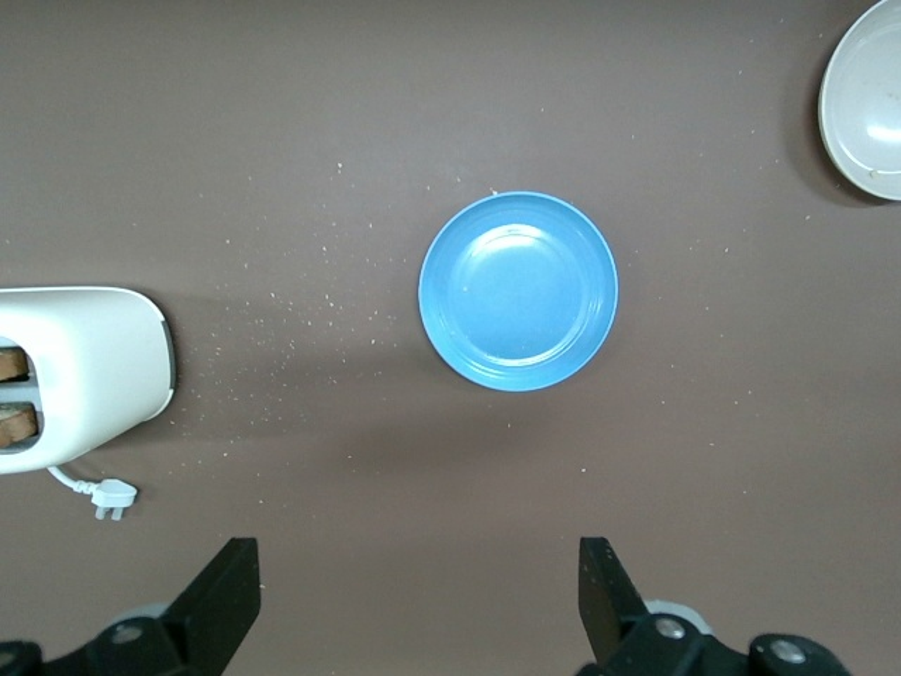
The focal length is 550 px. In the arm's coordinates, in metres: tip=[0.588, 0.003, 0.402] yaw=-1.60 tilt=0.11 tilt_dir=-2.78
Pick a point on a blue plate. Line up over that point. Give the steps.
Blue plate: pixel (517, 280)
Spot straight below the gripper: (429, 333)
Gap right in the picture: about 0.092 m
Gap up in the picture: about 0.049 m
Picture right, in the arm's axes = (cos(yaw), sin(yaw)) = (cos(-1.60), sin(-1.60)) = (-0.029, -1.000)
Picture up, in the arm's axes = (-sin(yaw), cos(yaw)) = (1.000, -0.029)
Move = gap right * picture right + gap up * picture up = 0.092 * (-0.029, -1.000) + 0.049 * (1.000, -0.029) = (0.046, -0.093) m
Target = tip + move = (0.588, 0.003) + (0.046, -0.093) = (0.634, -0.090) m
Length of the move = sqrt(0.046^2 + (-0.093)^2) = 0.104 m
Already lined up (within 0.02 m)? 0.104 >= 0.02, so no
